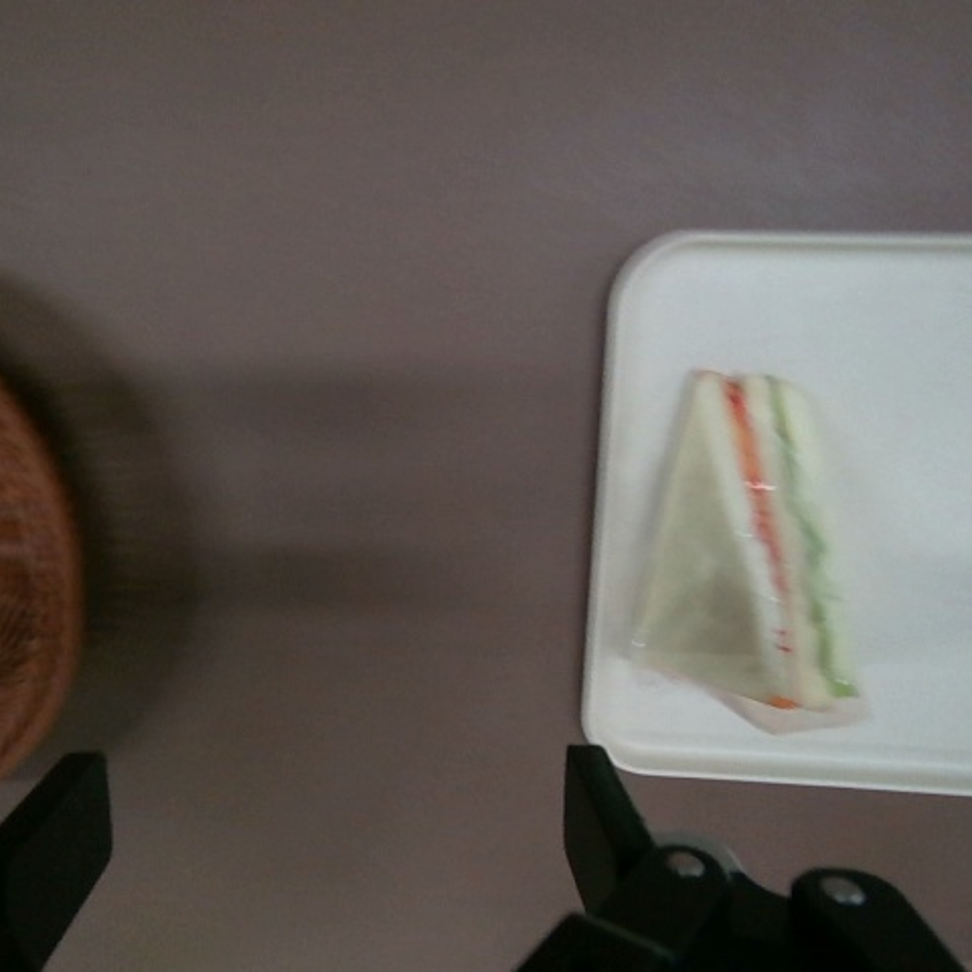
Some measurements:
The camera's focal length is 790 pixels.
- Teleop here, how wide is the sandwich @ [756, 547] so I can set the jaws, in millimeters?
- The sandwich @ [756, 547]: about 87 millimeters.
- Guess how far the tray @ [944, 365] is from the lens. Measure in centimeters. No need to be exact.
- About 35 centimeters.
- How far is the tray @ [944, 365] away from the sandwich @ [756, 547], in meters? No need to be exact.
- Roughly 0.11 meters.
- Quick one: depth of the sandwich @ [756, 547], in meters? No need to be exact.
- It's roughly 0.37 meters from the lens.
